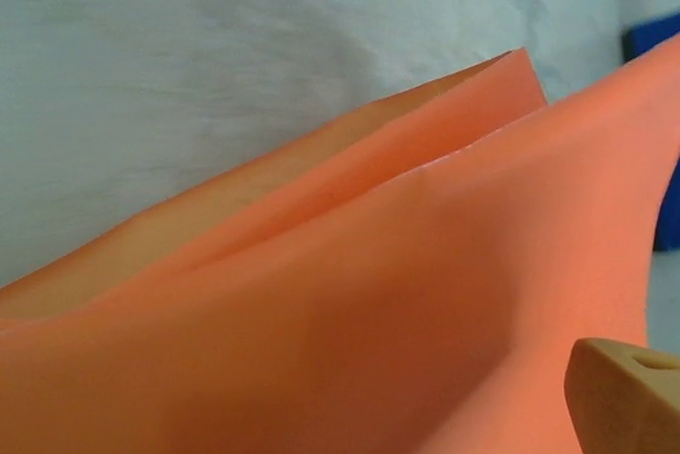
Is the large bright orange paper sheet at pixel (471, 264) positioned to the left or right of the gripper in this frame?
The large bright orange paper sheet at pixel (471, 264)? right.
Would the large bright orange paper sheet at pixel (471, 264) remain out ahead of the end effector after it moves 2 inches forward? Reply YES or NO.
NO.
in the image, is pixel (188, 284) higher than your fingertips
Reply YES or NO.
YES.
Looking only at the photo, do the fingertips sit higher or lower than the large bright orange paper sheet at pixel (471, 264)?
In the photo, the fingertips appear lower than the large bright orange paper sheet at pixel (471, 264).
